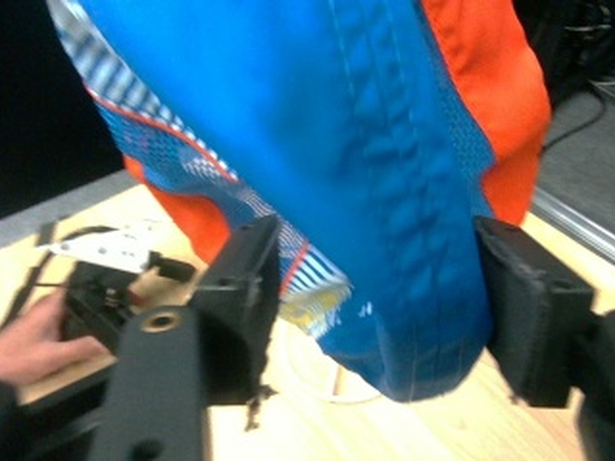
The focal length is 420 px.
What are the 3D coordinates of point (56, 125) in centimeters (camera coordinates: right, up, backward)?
(-71.6, 30.0, -123.3)

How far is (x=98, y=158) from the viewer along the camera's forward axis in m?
1.367

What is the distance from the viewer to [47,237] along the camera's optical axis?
1.949ft

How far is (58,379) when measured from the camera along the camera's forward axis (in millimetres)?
439

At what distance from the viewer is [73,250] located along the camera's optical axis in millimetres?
348

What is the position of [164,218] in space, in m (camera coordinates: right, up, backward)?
(-0.196, 0.017, -0.588)

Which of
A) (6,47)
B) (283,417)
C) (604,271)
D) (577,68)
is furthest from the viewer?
(577,68)

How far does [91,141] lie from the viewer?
4.308 feet

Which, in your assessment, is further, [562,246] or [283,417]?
[562,246]

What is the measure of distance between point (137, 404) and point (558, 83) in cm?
195.4

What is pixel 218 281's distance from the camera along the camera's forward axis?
7.5cm

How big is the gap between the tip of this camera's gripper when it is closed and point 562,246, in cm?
44.2

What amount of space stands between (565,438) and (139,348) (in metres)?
0.392

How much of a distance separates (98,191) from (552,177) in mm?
1555

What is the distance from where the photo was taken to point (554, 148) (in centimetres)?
148.4

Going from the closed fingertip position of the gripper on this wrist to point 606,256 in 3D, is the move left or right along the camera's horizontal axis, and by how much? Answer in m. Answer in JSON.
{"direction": "right", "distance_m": 0.847}

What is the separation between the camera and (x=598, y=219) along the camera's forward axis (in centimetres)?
123.7

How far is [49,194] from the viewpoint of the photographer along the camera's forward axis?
1.367 metres

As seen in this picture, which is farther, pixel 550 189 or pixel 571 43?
pixel 571 43

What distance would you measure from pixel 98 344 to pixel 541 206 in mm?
1309

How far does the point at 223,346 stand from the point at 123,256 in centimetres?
33.4

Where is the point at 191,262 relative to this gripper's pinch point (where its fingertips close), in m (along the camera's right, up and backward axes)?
(-0.157, -0.033, -0.411)

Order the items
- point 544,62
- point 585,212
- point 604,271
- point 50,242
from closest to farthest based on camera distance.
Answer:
point 604,271 → point 50,242 → point 585,212 → point 544,62

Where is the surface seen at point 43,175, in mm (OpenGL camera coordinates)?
(-801, 167, -1313)

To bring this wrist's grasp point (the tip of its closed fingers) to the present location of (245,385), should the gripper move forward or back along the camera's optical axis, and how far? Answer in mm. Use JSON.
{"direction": "back", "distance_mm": 32}

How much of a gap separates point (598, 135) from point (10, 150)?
1958mm
